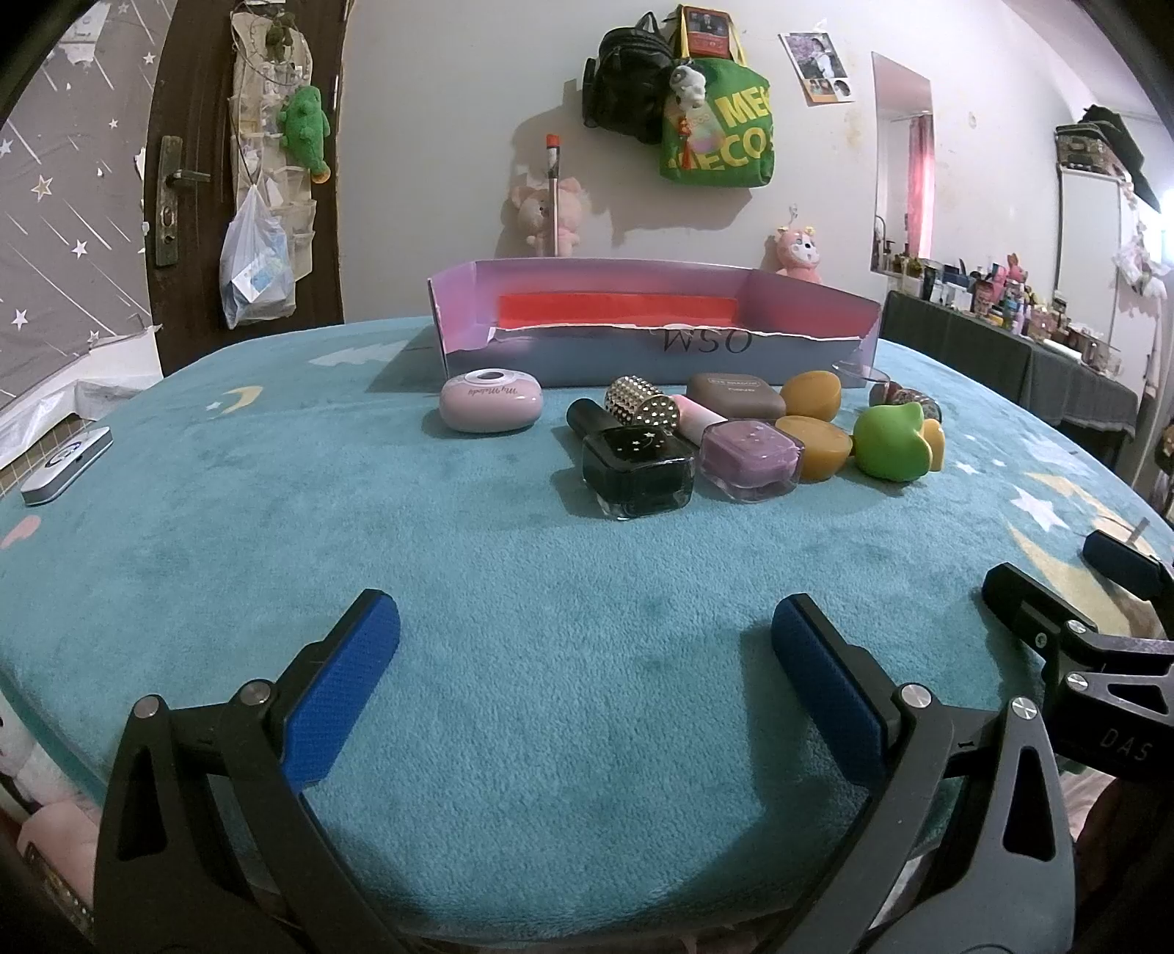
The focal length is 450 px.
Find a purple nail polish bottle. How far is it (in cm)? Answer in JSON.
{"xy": [752, 461], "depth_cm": 16.1}
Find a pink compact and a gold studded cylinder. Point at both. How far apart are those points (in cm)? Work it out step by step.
Pink compact: pixel (491, 398), depth ≈ 20.4 cm
Gold studded cylinder: pixel (633, 402), depth ≈ 20.3 cm
Difference in the image plane ≈ 6.5 cm
Depth difference = 20.4 - 20.3 = 0.1 cm
Total distance = √(difference in the image plane² + depth difference²) = √(6.5² + 0.1²) = 6.5 cm
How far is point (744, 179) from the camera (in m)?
0.999
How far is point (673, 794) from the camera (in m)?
0.071
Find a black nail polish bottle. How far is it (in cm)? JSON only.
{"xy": [637, 468], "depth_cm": 15.0}
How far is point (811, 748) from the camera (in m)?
0.077
